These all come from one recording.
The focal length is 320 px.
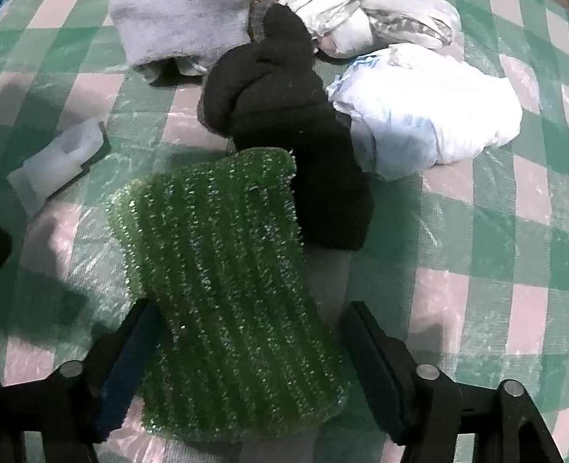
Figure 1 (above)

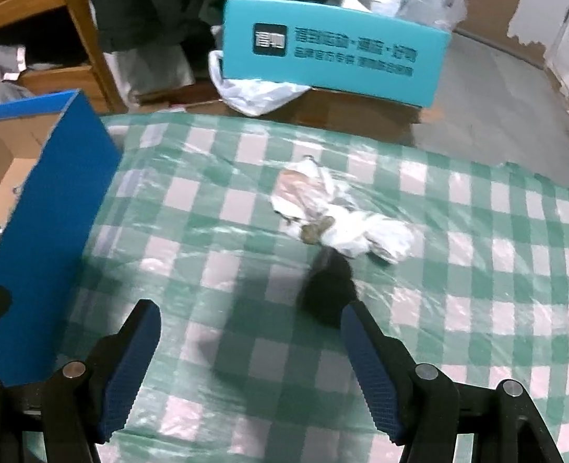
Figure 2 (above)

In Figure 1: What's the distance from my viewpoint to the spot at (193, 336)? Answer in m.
0.104 m.
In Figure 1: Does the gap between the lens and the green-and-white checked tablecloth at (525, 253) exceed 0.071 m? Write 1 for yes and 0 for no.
1
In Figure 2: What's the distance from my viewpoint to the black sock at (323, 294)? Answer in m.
0.259 m.
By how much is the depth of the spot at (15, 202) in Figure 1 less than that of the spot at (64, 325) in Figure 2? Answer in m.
0.130 m.
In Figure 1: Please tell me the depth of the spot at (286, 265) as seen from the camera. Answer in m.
0.104 m.
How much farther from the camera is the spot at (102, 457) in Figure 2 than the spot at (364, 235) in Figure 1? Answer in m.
0.075 m.
